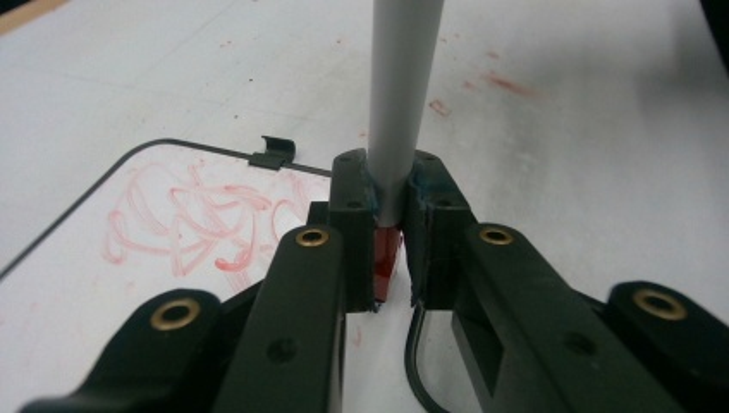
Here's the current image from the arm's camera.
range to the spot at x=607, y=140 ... 18.4 cm
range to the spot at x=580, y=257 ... 14.3 cm
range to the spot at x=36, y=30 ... 29.8 cm
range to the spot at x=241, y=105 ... 21.8 cm
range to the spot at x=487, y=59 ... 23.7 cm
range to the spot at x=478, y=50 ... 24.4 cm
